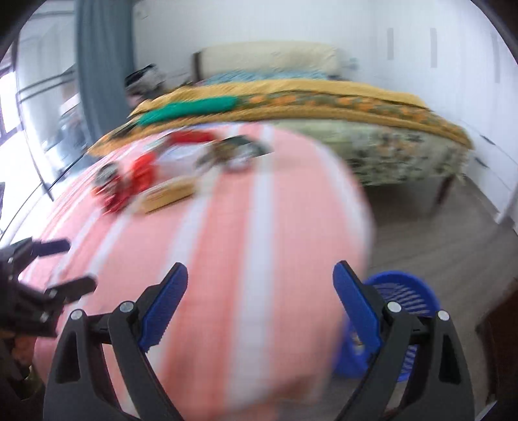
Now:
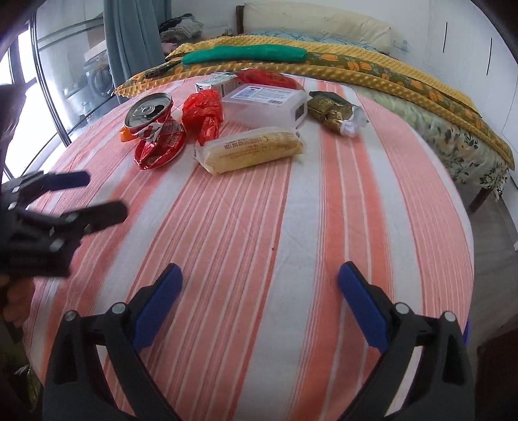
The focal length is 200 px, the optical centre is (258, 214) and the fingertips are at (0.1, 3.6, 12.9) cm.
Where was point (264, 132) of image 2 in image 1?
[173, 181]
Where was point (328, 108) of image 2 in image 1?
[226, 152]
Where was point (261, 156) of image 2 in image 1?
[170, 197]
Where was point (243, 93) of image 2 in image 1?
[170, 152]
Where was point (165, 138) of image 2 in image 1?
[121, 190]
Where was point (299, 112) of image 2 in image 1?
[203, 161]
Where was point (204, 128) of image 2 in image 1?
[141, 183]
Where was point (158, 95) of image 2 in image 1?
[113, 163]
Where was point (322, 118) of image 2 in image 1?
[225, 160]
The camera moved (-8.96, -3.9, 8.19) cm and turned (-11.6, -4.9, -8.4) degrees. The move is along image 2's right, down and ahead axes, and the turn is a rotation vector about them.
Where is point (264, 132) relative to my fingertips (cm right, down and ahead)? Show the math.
In image 1: (173, 181)
Lens distortion: too large to triangulate
Estimated depth ≈ 16.3 cm
Right of the camera ≈ 0.5 cm
Down from the camera ≈ -7.1 cm
From the fingertips = (right, down, depth) − fingertips = (0.5, -7.1, 16.3) − (0.1, 3.6, 12.9) = (0.4, -10.7, 3.4) cm
Between the fingers? no
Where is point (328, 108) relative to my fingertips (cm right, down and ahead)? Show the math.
In image 1: (226, 152)
Lens distortion: too large to triangulate
Estimated depth ≈ 20.9 cm
Right of the camera ≈ 8.6 cm
Down from the camera ≈ -12.9 cm
From the fingertips = (right, down, depth) − fingertips = (8.6, -12.9, 20.9) − (0.1, 3.6, 12.9) = (8.5, -16.5, 8.0) cm
Between the fingers? no
